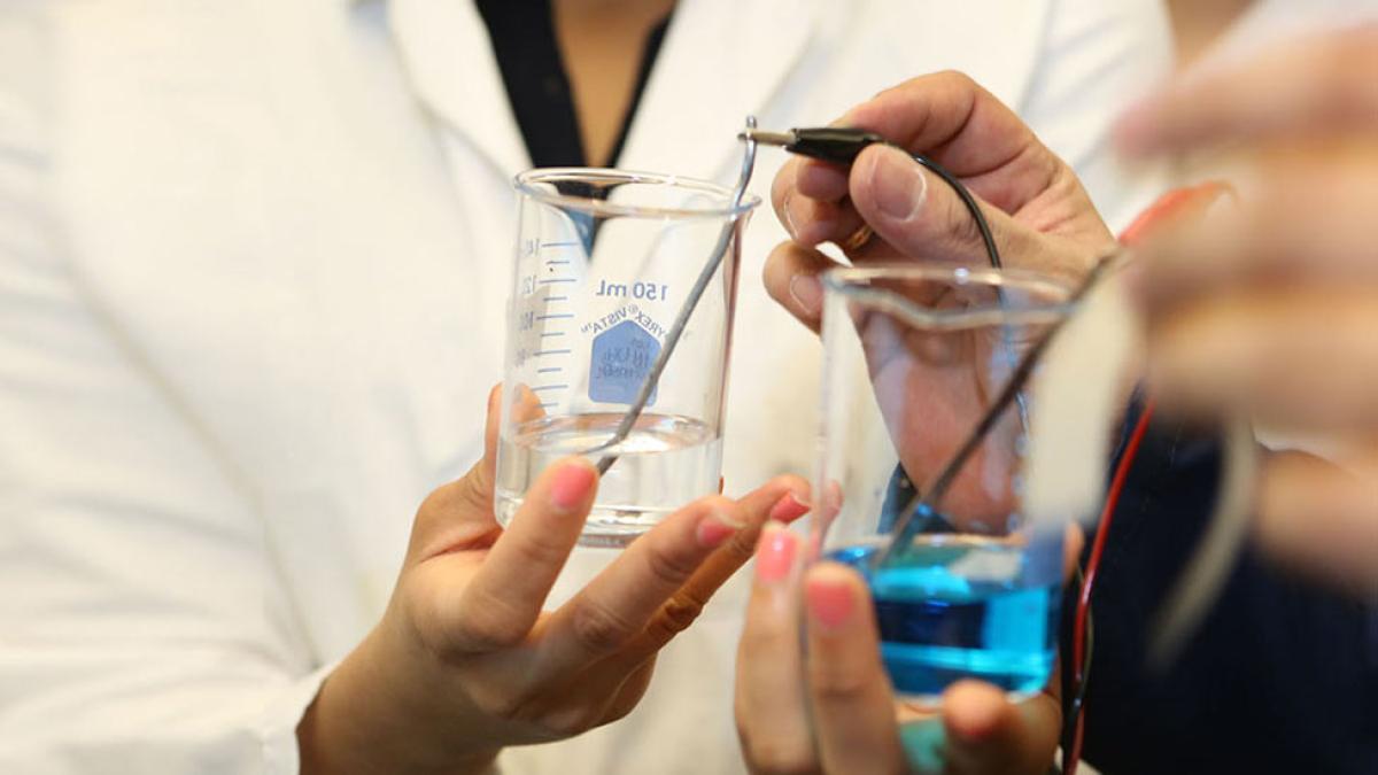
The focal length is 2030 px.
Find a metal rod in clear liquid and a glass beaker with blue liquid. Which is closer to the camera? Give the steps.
Metal rod in clear liquid: pixel (683, 309), depth: about 47.4 cm
Glass beaker with blue liquid: pixel (910, 443), depth: about 42.2 cm
Compare the depths: 42.2 < 47.4
Answer: glass beaker with blue liquid
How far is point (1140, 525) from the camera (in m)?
0.56
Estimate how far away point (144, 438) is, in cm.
66.7
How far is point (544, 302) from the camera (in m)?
0.48
